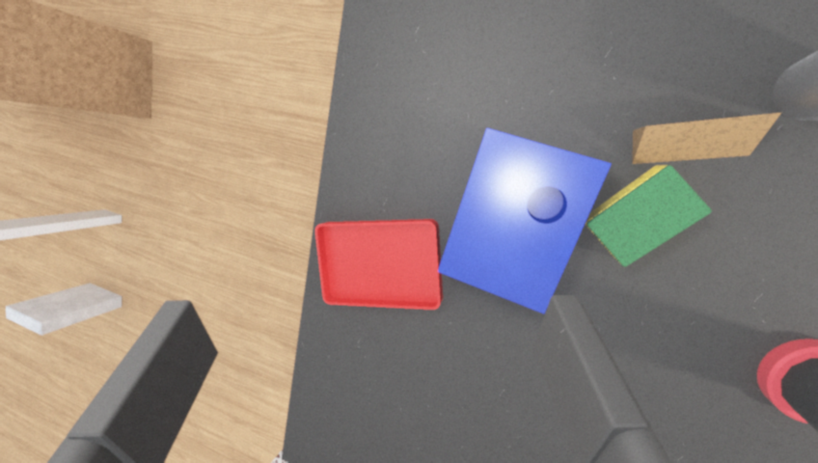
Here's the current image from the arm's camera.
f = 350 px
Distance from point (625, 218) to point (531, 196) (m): 0.10
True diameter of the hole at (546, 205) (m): 0.04
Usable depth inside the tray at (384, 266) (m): 0.02
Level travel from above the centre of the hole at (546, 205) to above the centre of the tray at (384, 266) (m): 0.24
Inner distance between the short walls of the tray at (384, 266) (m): 0.17
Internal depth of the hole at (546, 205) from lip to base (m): 0.04
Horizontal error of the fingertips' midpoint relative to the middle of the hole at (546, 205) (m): 0.07
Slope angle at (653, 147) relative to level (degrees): 49
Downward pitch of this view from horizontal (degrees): 70
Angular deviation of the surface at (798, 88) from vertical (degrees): 7
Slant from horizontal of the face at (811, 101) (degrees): 83
